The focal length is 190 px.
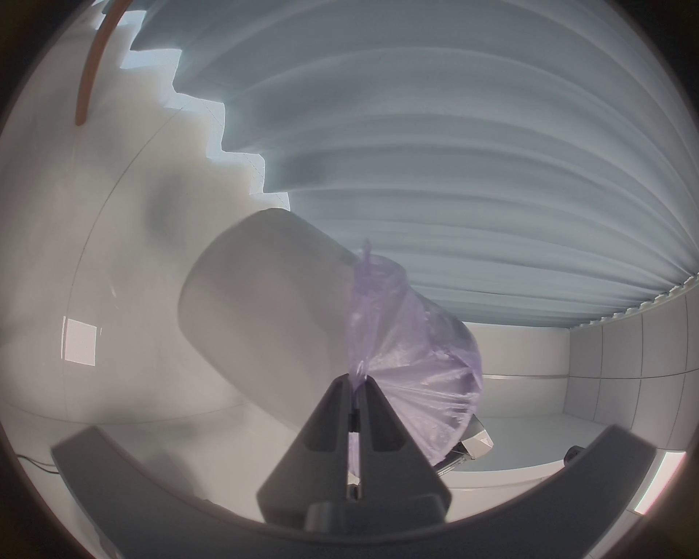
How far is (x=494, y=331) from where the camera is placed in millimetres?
1851

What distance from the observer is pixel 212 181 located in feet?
1.339

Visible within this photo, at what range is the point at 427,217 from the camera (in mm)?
596

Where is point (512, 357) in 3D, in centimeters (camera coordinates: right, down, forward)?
(194.3, 93.2, 171.8)

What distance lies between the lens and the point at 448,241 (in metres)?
0.685

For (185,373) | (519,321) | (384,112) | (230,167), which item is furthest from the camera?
(519,321)

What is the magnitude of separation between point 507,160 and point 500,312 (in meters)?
1.595

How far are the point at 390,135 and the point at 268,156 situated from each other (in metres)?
0.380

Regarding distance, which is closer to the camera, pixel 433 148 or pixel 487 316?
pixel 433 148

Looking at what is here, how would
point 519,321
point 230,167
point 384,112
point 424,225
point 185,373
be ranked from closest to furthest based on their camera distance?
1. point 384,112
2. point 185,373
3. point 230,167
4. point 424,225
5. point 519,321

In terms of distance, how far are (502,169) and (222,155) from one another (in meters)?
0.758

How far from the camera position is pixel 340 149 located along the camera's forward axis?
1.556ft

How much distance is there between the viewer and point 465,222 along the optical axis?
56.0cm

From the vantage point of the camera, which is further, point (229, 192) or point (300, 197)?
point (300, 197)

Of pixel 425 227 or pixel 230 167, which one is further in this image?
pixel 425 227

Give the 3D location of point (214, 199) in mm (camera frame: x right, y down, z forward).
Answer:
(-375, -223, 431)

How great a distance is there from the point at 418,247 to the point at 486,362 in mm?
1985

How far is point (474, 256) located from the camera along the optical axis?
0.718m

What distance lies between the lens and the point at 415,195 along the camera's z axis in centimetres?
56.3

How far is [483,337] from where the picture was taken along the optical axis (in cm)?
186.9

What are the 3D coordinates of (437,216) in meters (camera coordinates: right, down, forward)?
(0.297, -0.213, 0.584)

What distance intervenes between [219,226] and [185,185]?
0.148m

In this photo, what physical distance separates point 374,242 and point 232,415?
2.942 ft
